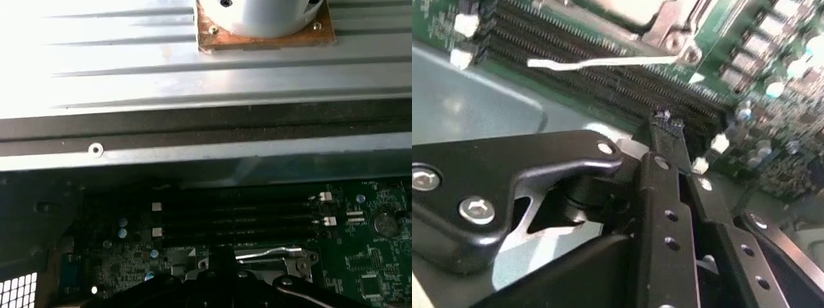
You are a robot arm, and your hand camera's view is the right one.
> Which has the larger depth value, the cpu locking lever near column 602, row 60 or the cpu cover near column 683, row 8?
The cpu locking lever.
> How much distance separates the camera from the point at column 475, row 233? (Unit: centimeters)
6.7 centimeters.
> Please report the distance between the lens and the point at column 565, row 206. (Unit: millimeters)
110 millimeters.
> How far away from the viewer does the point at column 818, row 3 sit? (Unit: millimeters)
167 millimeters.
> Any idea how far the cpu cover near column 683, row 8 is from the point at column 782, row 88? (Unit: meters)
0.065 meters.
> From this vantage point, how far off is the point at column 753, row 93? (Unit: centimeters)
20.3 centimeters.
